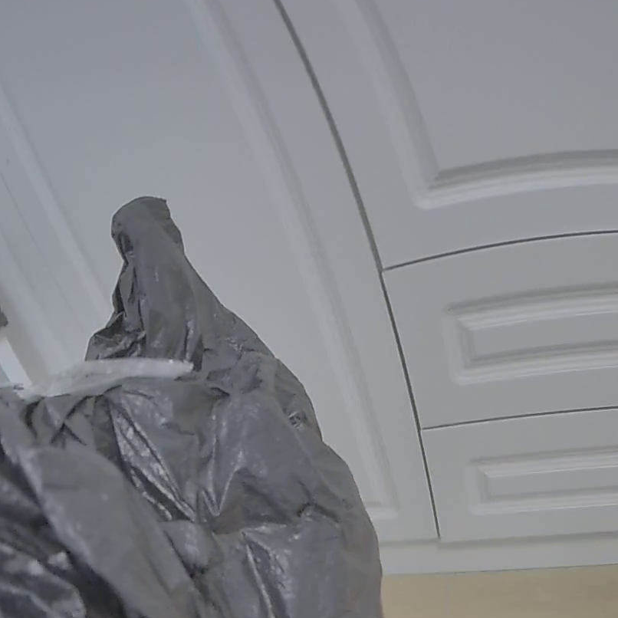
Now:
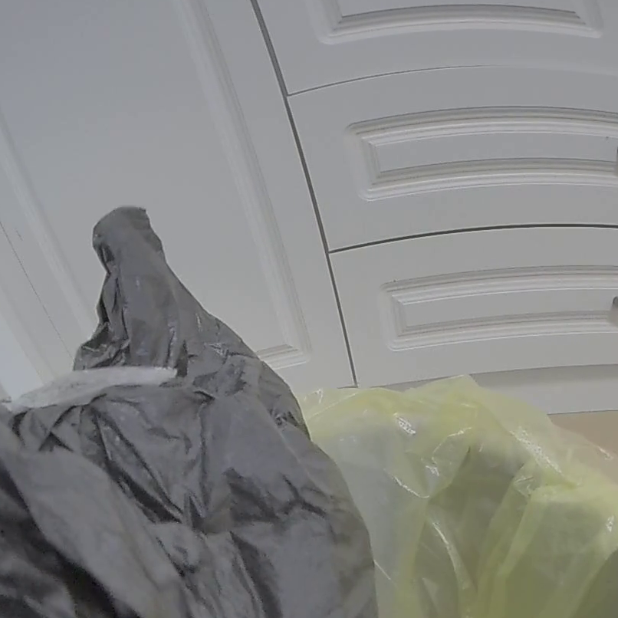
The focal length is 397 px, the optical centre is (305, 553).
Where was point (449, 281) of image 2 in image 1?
[536, 458]
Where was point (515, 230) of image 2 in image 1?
[607, 411]
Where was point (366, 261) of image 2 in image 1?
[457, 438]
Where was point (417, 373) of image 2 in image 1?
[498, 532]
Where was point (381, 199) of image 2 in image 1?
[475, 382]
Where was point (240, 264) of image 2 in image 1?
[335, 432]
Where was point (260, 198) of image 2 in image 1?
[355, 375]
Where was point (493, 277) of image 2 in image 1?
[580, 454]
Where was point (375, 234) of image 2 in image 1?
[467, 414]
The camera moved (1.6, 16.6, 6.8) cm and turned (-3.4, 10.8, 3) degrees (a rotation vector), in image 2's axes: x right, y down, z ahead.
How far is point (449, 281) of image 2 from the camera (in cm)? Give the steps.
In image 1: (536, 458)
Lens distortion: too large to triangulate
Estimated depth ≈ 39.6 cm
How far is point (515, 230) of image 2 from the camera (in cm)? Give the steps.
In image 1: (607, 411)
Lens distortion: too large to triangulate
Estimated depth ≈ 33.4 cm
